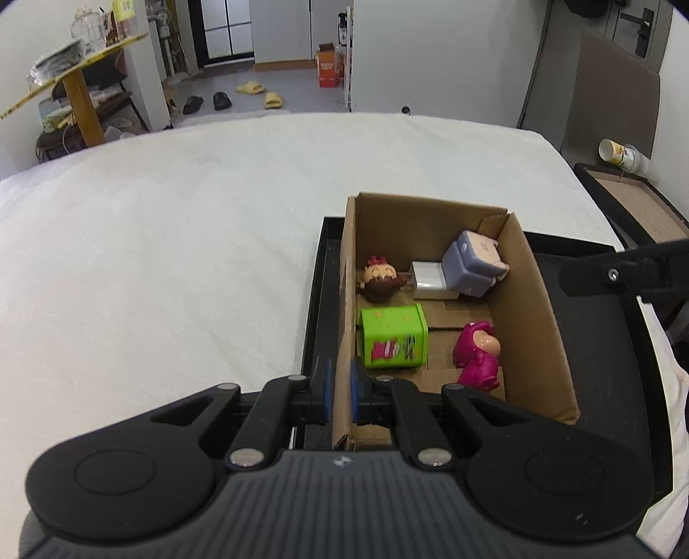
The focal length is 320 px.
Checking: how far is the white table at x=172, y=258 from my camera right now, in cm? 36.0 cm.
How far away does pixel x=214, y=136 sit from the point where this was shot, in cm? 55.9 cm, roughly.
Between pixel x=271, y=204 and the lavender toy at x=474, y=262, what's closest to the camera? Going with the lavender toy at x=474, y=262.
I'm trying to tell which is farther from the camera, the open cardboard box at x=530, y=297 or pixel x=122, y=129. Pixel x=122, y=129 is deeper.
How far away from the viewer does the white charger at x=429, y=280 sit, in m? Around 0.297 m.
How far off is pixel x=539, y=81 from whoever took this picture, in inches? It's roughly 44.4 in from the lens.
